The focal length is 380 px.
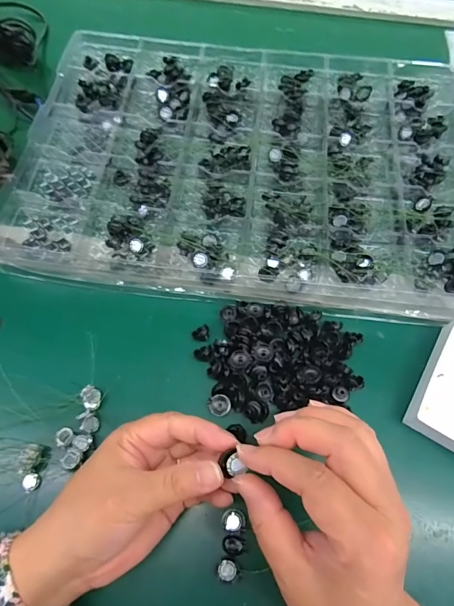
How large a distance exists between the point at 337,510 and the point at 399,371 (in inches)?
7.48

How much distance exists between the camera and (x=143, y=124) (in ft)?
1.40

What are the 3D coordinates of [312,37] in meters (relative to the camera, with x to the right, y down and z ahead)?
(0.116, -0.359, 0.554)

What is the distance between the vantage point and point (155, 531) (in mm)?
227

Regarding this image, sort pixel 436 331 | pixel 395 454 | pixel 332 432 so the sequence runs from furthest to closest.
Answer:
pixel 436 331 > pixel 395 454 > pixel 332 432

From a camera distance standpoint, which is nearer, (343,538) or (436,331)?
(343,538)

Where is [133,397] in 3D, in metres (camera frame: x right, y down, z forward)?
(-0.076, 0.078, 0.308)

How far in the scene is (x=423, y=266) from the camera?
0.35 metres

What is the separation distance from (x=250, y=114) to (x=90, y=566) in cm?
44.3

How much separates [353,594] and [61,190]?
38.8cm

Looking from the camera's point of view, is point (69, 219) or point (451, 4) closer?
point (69, 219)

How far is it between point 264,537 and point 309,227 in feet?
0.87

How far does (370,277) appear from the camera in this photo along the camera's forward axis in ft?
1.15

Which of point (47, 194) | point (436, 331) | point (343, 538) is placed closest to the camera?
point (343, 538)

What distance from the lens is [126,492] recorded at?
0.19 meters

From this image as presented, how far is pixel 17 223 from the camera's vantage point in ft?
1.17

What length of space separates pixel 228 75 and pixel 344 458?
0.43 m

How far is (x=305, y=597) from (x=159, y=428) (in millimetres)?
112

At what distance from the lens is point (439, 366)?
1.055ft

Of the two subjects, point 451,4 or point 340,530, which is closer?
point 340,530

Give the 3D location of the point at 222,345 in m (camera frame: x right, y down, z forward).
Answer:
(-0.003, 0.036, 0.318)

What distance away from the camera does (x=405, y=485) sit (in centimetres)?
28.4

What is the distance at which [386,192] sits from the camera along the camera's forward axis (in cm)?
39.2
